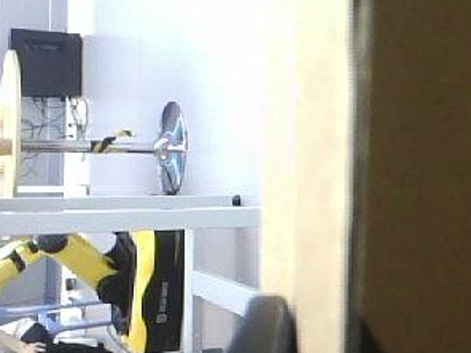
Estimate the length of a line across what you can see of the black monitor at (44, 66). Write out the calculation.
Physical size ≈ 43.0 cm
Edge pixels: (44, 95), (46, 31)
Size in pixels = √((46 - 44)² + (95 - 31)²) = 64 px
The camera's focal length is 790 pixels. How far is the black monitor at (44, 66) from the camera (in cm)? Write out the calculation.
Depth = focal length · physical size / size in pixels = 790 · 43.0 / 64 = 530.8 cm
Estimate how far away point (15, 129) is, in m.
3.442
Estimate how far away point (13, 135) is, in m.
3.436
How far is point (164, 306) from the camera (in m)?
3.527
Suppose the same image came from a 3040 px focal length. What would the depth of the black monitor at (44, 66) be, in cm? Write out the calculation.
Depth = focal length · physical size / size in pixels = 3040 · 43.0 / 64 = 2042.5 cm
